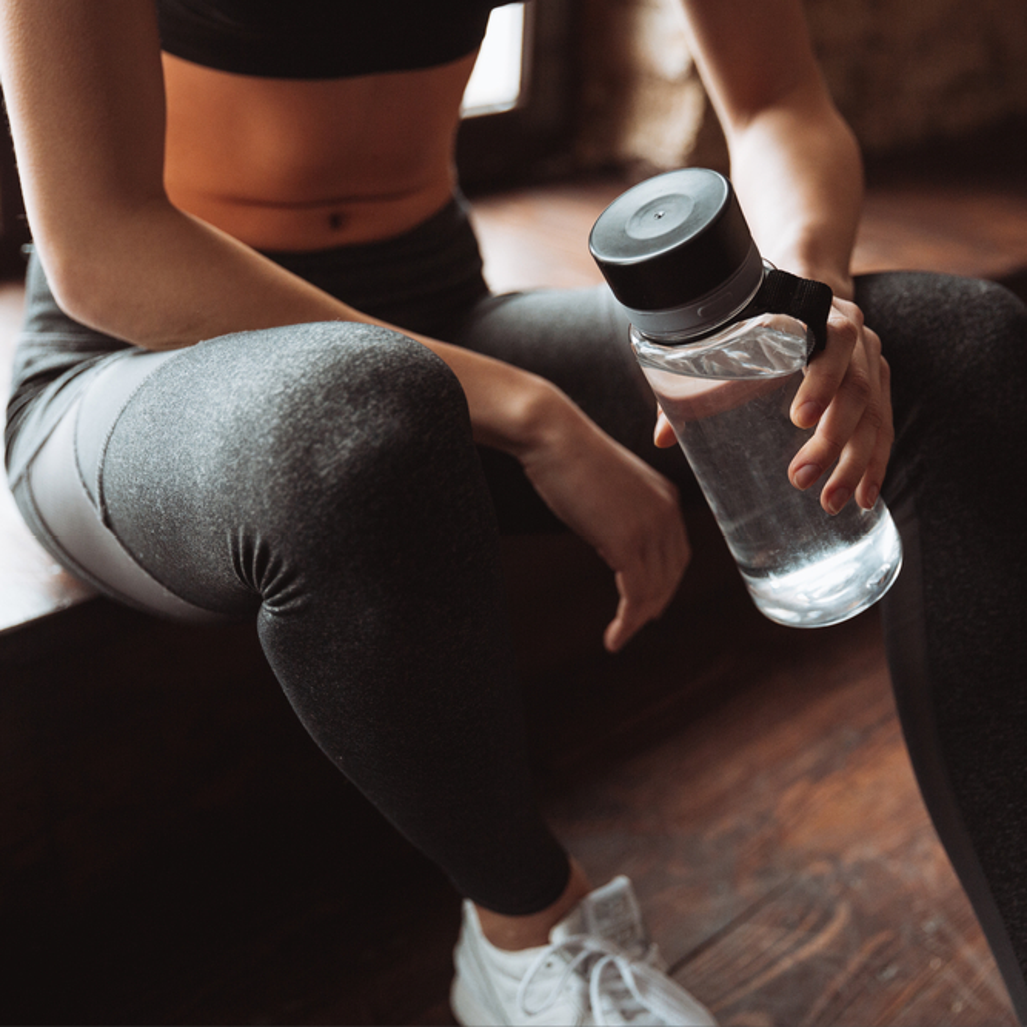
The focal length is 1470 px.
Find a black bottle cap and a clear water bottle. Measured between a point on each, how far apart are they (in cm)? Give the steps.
Black bottle cap: at (672, 239), depth ≈ 58.1 cm
Clear water bottle: at (738, 393), depth ≈ 68.3 cm
Gap across the image ≈ 6.7 cm
Depth gap = 68.3 − 58.1 = 10.2 cm
Distance = √(gap across the image² + depth gap²) = √(6.7² + 10.2²) = 12.2 cm
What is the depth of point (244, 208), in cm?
81.5
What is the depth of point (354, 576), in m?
0.61
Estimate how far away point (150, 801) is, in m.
0.89
